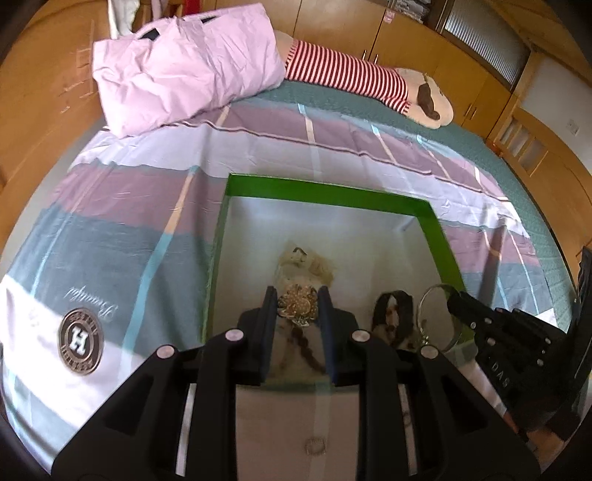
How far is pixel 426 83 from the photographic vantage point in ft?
2.29

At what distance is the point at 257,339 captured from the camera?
0.256 feet

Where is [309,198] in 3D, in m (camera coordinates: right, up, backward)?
(0.016, 0.045, -0.273)

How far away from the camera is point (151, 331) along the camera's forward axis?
0.18 m

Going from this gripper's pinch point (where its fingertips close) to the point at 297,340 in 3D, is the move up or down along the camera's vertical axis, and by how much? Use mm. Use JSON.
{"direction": "down", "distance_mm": 73}

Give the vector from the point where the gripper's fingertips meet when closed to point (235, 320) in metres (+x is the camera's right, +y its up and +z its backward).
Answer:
(-0.062, -0.052, -0.084)

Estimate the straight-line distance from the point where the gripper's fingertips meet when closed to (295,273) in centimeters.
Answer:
9.4

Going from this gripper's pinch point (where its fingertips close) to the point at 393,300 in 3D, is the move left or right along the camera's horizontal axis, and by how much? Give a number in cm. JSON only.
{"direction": "right", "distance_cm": 9.8}

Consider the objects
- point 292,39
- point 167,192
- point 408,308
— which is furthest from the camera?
point 292,39

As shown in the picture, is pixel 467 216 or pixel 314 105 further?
pixel 314 105

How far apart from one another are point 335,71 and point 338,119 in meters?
0.36

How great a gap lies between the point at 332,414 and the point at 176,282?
0.22 meters

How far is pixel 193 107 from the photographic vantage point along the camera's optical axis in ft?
1.34

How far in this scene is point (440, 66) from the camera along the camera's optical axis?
2.563ft

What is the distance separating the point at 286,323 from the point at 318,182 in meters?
0.16

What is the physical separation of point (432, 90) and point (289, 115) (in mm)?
716

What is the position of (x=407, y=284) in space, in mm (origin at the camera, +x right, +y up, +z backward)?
(155, -68, -285)

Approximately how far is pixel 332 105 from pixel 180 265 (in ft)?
2.05

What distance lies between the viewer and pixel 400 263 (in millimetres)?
304

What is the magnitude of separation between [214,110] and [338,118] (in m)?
0.32

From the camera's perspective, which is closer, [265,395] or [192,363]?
[192,363]

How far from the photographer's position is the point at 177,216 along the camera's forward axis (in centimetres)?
27.4

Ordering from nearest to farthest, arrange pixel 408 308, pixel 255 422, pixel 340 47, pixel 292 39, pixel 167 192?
pixel 255 422 → pixel 408 308 → pixel 167 192 → pixel 292 39 → pixel 340 47

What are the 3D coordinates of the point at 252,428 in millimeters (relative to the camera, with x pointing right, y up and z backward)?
(-41, -182, -153)

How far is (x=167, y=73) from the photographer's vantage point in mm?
344

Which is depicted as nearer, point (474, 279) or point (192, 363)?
point (192, 363)

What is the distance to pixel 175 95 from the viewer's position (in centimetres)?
36.7
